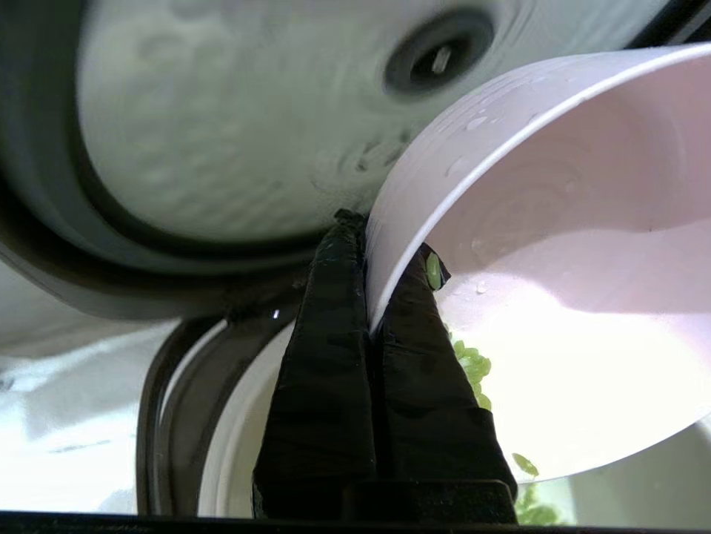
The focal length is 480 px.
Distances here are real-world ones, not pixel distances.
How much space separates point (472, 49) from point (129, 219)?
0.126 metres

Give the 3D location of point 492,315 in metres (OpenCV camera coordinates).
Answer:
(0.048, 0.017, 0.174)

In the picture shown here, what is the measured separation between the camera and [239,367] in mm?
249

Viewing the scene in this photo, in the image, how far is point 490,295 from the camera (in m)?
0.173

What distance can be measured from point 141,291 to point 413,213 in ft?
0.452

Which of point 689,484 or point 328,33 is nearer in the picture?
point 328,33

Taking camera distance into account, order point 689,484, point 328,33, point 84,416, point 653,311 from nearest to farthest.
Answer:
point 328,33 < point 653,311 < point 689,484 < point 84,416

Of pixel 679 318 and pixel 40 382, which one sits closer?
pixel 679 318

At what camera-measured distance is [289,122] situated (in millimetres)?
151

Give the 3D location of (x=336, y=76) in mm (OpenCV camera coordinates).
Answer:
(-6, -55, 142)

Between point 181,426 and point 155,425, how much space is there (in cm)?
1.6

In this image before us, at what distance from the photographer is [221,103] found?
130mm

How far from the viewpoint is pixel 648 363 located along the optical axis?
0.159 metres

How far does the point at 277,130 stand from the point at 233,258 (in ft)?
0.290

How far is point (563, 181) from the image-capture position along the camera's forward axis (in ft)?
0.509

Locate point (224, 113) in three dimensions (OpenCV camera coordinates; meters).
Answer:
(-0.037, -0.043, 0.134)

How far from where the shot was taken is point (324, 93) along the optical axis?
147mm

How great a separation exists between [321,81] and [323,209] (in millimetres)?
80

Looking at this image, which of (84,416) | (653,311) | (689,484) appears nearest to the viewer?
(653,311)

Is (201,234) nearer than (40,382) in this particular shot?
Yes

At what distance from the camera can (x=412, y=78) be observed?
0.525 feet

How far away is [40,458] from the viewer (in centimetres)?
36.0

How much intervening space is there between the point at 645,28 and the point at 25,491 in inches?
18.59
